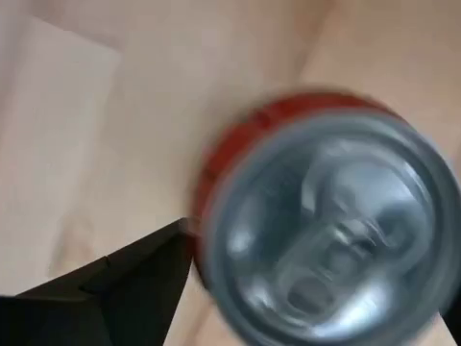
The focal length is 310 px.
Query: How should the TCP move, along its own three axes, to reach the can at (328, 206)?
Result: Should be 0.003 meters right, 0.021 meters up and 0.026 meters back.
